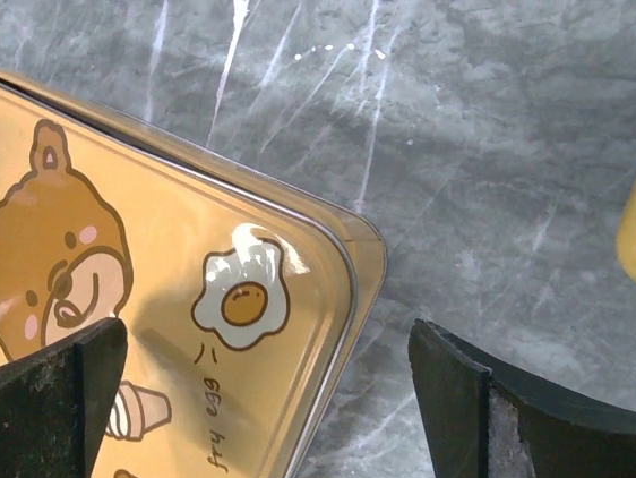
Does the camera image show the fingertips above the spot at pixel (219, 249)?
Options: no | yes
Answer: no
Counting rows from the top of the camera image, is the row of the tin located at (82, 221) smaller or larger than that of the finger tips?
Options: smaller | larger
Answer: smaller
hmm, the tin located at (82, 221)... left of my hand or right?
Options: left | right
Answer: left
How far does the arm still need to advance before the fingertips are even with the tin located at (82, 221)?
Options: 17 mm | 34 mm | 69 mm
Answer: 34 mm
